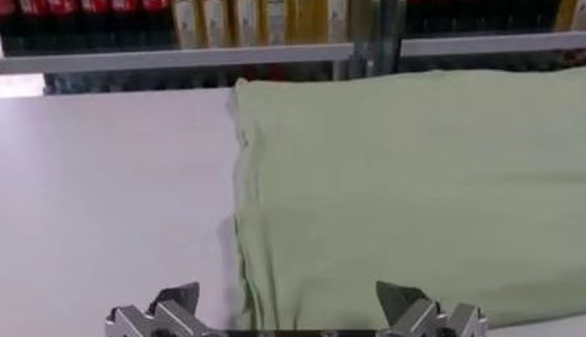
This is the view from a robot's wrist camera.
In this image, pixel [488, 21] is behind pixel [574, 264] by roughly 843 millimeters.
The scene depth at pixel [172, 240] is 298 millimeters.
From the viewpoint of this photo, pixel [419, 125] is 467 millimeters away.
